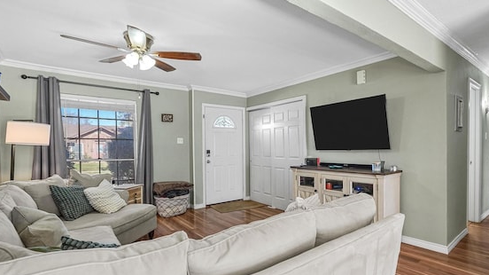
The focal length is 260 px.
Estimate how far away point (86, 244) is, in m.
1.087
